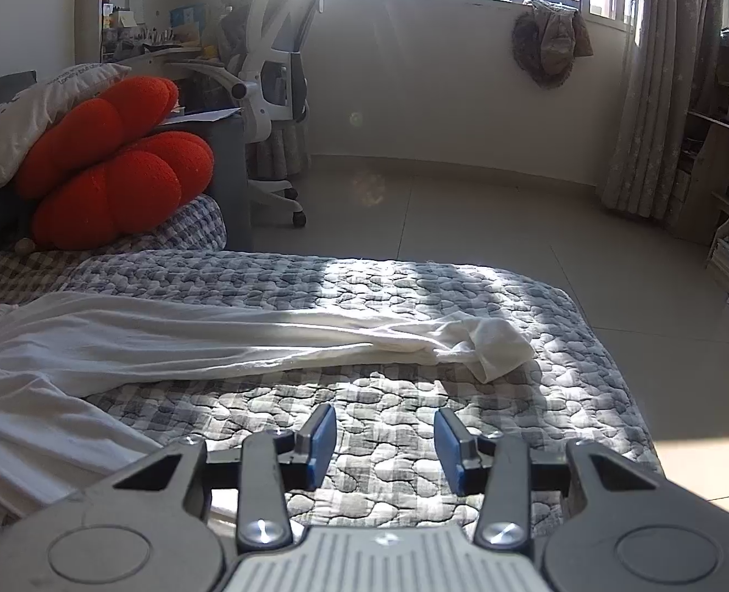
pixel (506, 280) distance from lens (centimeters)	45.6
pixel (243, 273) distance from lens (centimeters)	46.4
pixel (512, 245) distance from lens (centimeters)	153.5
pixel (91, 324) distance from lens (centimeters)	38.2
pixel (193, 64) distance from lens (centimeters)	112.5
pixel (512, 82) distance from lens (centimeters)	189.5
